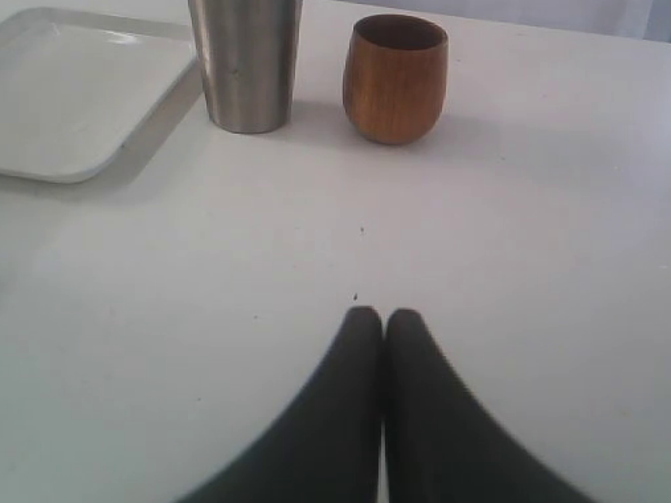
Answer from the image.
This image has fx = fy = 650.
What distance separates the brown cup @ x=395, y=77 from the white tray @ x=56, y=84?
Roughly 277mm in a straight line.
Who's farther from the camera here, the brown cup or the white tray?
The more distant is the white tray.
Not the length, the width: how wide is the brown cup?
My estimate is 74mm.
